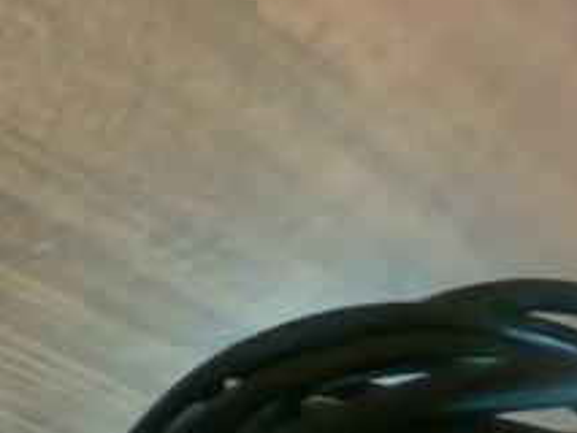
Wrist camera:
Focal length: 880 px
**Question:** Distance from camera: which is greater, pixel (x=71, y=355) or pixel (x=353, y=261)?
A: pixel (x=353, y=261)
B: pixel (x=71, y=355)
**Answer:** A

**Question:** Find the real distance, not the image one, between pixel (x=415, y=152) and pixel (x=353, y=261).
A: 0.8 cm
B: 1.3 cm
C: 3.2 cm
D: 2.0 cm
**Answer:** C

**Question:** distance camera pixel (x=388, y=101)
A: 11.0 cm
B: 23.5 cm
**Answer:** B

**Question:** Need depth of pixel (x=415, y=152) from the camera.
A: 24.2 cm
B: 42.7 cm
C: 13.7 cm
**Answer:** A

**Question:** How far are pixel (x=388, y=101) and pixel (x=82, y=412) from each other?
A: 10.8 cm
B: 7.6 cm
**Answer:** A

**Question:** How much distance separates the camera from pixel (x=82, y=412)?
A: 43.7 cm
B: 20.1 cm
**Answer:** B

